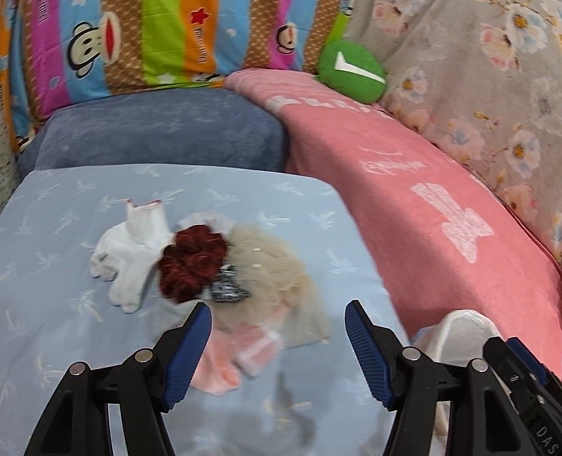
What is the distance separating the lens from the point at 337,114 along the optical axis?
2.390 ft

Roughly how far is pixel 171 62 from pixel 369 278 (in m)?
0.882

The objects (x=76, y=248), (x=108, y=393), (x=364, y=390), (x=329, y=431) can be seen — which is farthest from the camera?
(x=76, y=248)

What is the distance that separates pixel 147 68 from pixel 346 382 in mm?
971

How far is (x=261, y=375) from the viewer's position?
0.216m

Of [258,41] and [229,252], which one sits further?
[258,41]

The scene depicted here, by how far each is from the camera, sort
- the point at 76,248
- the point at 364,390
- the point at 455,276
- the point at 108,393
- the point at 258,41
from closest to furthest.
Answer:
the point at 108,393, the point at 364,390, the point at 76,248, the point at 455,276, the point at 258,41

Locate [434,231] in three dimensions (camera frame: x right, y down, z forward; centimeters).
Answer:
(29.0, 0.3, 41.2)

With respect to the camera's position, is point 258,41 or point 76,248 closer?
point 76,248

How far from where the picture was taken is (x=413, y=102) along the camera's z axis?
0.928 meters

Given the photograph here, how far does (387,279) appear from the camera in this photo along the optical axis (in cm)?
49.3

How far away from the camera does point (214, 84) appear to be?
869mm

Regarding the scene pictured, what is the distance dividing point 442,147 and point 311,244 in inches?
36.80

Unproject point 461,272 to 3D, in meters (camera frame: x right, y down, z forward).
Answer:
(0.327, 0.077, 0.364)

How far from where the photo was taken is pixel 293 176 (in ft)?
1.595

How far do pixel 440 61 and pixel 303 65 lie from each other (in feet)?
2.062

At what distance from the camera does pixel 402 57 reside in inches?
34.18

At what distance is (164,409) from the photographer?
54 mm

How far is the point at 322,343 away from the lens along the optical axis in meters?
0.258

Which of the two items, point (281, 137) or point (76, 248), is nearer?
point (76, 248)

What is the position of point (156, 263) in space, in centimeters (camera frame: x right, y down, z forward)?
(-14.6, 4.0, 26.6)

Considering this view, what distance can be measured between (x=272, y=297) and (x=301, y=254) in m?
0.125

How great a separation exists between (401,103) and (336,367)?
1.165m
